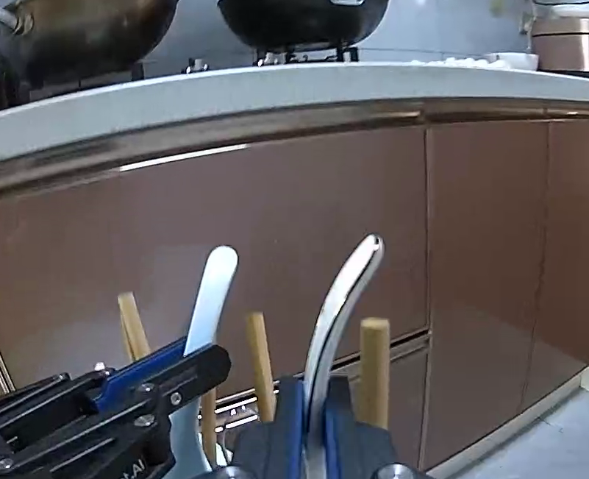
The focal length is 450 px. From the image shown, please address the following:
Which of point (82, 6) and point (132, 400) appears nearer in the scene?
point (132, 400)

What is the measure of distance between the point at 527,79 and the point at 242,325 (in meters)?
0.561

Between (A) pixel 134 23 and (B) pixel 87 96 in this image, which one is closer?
(B) pixel 87 96

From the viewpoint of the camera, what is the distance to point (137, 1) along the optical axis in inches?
21.18

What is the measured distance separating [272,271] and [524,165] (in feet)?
1.483

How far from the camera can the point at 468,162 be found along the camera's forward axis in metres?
0.603

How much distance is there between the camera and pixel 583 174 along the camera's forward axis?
747 millimetres

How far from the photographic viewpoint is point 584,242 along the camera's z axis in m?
0.802

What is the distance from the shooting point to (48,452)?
0.114m

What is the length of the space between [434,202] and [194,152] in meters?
0.329

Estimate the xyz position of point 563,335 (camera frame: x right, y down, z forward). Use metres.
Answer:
(0.597, 0.207, 0.859)

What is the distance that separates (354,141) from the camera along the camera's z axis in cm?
51.7

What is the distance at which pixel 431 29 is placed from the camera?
3.884 feet

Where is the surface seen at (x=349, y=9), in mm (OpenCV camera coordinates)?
(85, -375, 662)

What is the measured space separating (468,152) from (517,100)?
141mm

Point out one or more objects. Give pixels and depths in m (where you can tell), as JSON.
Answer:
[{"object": "white spoon", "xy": [320, 421]}, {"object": "brass-coloured wok", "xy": [93, 17], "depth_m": 0.512}]

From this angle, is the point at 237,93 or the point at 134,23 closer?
the point at 237,93

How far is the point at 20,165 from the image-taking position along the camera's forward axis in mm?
368
